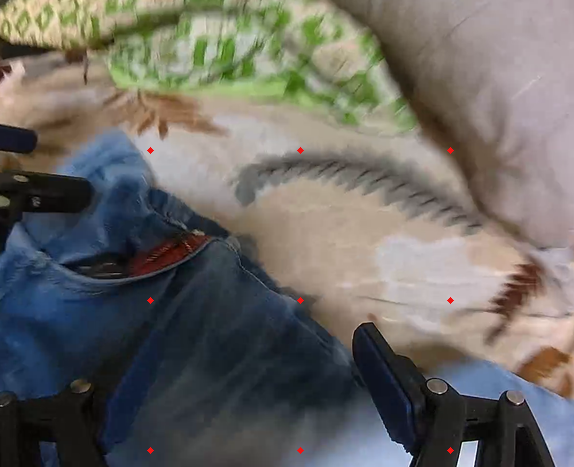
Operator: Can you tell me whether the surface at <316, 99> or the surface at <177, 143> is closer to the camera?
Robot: the surface at <177, 143>
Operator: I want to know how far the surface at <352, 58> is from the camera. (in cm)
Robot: 25.4 cm
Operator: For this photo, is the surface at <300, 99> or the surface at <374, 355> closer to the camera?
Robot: the surface at <374, 355>
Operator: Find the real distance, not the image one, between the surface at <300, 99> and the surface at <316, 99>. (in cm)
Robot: 1.7 cm
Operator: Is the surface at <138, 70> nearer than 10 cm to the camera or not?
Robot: no
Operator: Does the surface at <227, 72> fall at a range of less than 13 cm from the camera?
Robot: no
